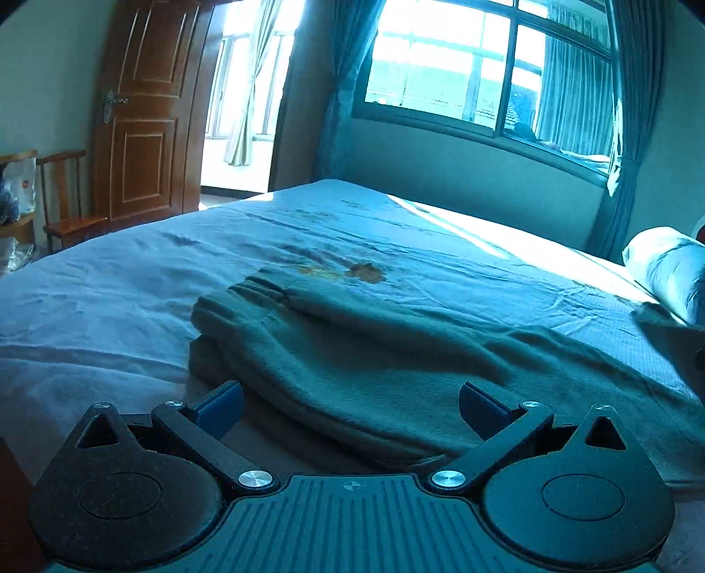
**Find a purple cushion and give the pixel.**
purple cushion not found

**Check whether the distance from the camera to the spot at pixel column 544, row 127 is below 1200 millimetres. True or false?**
false

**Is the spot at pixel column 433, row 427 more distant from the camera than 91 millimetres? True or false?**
true

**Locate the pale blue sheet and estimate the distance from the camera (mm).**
column 110, row 300, 264 millimetres

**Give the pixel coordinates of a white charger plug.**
white charger plug not visible

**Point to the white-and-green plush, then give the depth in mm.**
no white-and-green plush in view

